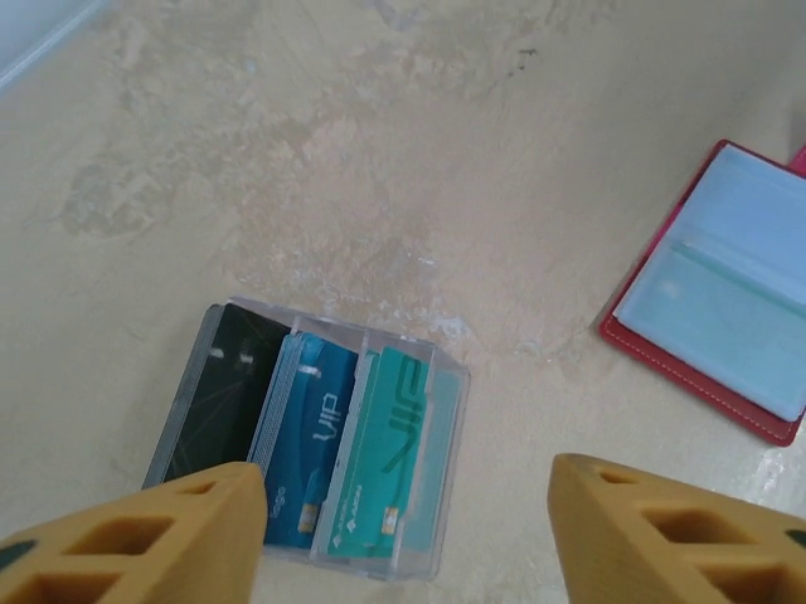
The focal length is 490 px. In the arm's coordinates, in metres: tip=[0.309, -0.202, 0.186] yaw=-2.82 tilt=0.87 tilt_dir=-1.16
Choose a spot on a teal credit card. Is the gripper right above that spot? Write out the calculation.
Teal credit card: at (373, 500)
Where the gripper would land: (432, 498)
Offset right in the image ≈ -0.025 m
Offset up in the image ≈ -0.001 m
Image right, in the arm's axes = (cos(yaw), sin(yaw)) = (cos(-2.82), sin(-2.82)) = (-0.949, -0.316)
Image up, in the arm's axes = (-sin(yaw), cos(yaw)) = (0.316, -0.949)
Move = offset right × image right + offset up × image up = -0.025 × (-0.949, -0.316) + (-0.001) × (0.316, -0.949) = (0.023, 0.009) m
Goal = tip + move = (0.309, -0.202) + (0.023, 0.009) = (0.332, -0.193) m
Length of the move = √(0.023² + 0.009²) = 0.025 m
Lined up (within 0.02 m)? 0.025 ≥ 0.02, so no
